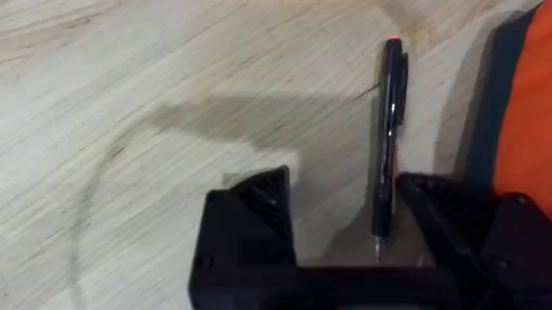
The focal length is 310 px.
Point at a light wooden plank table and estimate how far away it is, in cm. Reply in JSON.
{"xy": [156, 69], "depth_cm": 20.5}
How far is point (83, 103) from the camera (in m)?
0.203
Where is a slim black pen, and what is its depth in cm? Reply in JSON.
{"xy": [388, 146], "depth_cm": 20.1}
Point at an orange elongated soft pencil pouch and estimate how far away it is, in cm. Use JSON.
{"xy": [528, 96], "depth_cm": 17.1}
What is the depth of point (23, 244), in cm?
20.0
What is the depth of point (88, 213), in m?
0.202
